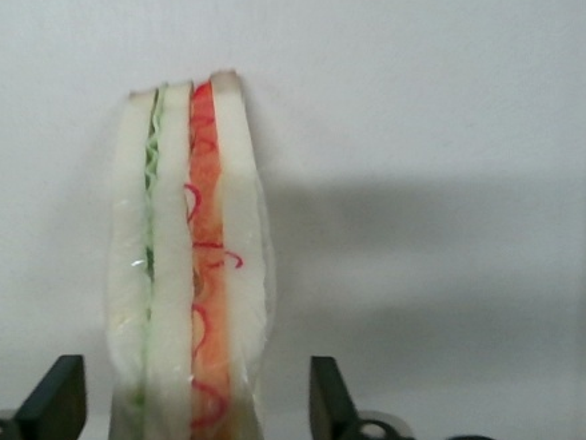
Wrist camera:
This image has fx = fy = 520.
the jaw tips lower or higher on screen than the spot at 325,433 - higher
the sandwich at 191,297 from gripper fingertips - 0.031 metres
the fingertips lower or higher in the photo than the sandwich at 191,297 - lower
